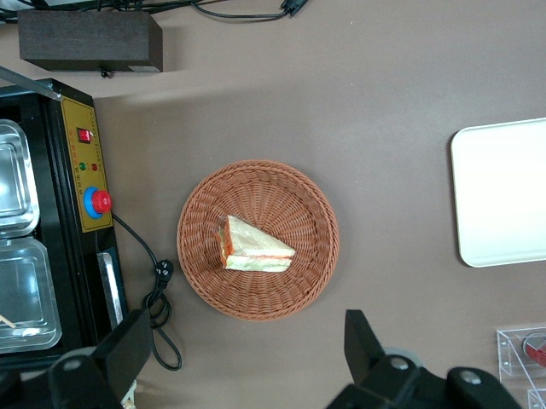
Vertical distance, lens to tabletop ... 25.2 in
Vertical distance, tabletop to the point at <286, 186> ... 0.9 in
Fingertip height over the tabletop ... 19.0 in
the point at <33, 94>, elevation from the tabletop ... 5.4 in
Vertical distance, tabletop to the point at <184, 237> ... 2.0 in
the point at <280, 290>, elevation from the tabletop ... 0.9 in
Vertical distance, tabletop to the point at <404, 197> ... 0.0 in
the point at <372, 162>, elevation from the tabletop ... 0.0 in
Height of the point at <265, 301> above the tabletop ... 1.2 in
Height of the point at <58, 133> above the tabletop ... 4.9 in
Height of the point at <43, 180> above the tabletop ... 5.2 in
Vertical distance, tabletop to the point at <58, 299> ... 5.3 in
